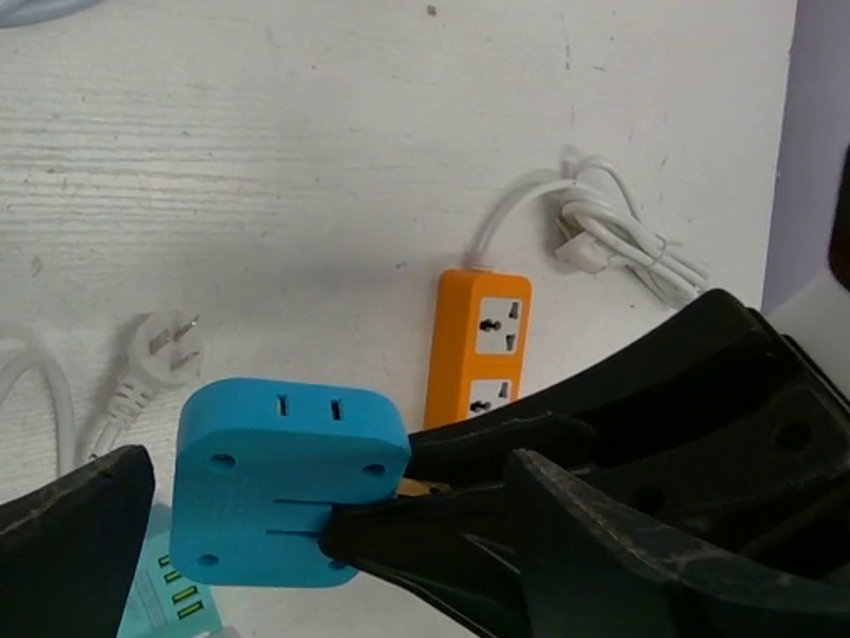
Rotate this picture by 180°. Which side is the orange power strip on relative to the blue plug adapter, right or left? Left.
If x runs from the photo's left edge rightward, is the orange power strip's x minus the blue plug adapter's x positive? Yes.
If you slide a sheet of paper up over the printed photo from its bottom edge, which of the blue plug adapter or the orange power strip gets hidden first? The blue plug adapter.
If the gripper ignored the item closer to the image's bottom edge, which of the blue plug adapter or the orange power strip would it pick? The orange power strip.
